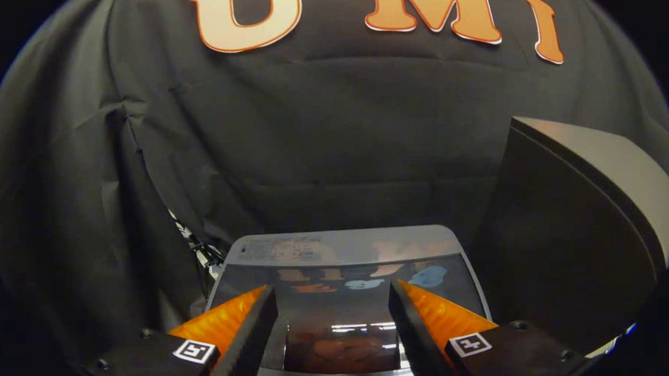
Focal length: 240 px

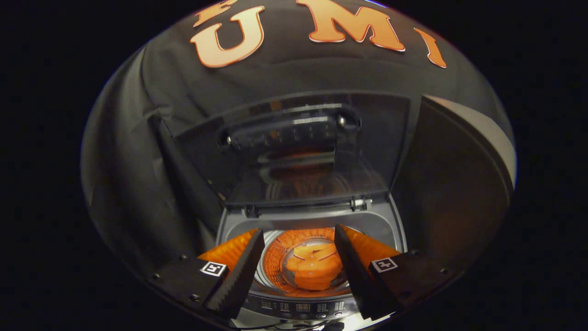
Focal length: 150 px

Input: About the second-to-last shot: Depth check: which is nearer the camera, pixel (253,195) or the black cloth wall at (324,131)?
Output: the black cloth wall at (324,131)
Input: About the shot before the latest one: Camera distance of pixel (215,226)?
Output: Close to 75.9 cm.
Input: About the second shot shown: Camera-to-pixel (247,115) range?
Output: 17.9 cm, roughly.
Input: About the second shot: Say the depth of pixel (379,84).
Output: About 39.7 cm.
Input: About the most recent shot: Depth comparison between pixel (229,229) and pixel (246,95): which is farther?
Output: That's pixel (246,95).
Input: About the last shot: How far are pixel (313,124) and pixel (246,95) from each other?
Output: roughly 43.3 cm
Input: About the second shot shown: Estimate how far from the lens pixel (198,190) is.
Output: It's about 58.1 cm away.
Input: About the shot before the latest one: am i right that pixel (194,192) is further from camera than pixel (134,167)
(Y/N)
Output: Y
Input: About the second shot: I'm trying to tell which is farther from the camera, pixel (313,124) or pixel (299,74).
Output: Pixel (299,74), it's more distant.
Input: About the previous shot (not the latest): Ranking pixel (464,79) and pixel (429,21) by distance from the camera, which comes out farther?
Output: My answer is pixel (464,79).
